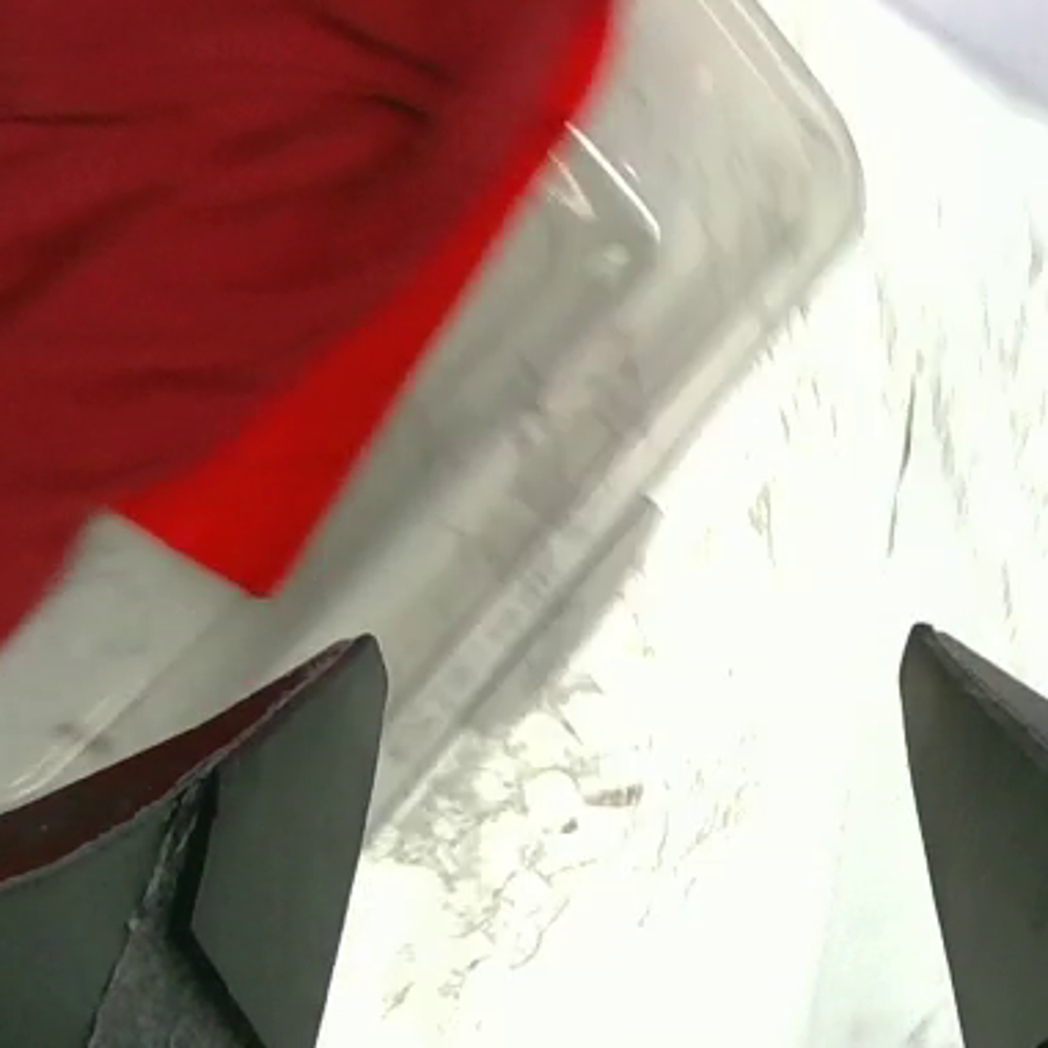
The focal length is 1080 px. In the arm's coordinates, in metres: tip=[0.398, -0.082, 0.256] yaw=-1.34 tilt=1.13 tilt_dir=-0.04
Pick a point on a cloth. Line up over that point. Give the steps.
Cloth: pixel (144, 155)
Spot straight below the gripper: (296, 703)
Error right in the image ≈ -0.061 m
Error up in the image ≈ 0.154 m
Image right, in the arm's axes = (cos(yaw), sin(yaw)) = (cos(-1.34), sin(-1.34)) = (0.229, -0.973)
Image up, in the arm's axes = (-sin(yaw), cos(yaw)) = (0.973, 0.229)
Move = error right × image right + error up × image up = -0.061 × (0.229, -0.973) + 0.154 × (0.973, 0.229) = (0.136, 0.095) m
Target = tip + move = (0.398, -0.082) + (0.136, 0.095) = (0.534, 0.013) m
Length of the move = √(0.136² + 0.095²) = 0.166 m
Lined up before moving (within 0.02 m)? 0.166 ≥ 0.02, so no
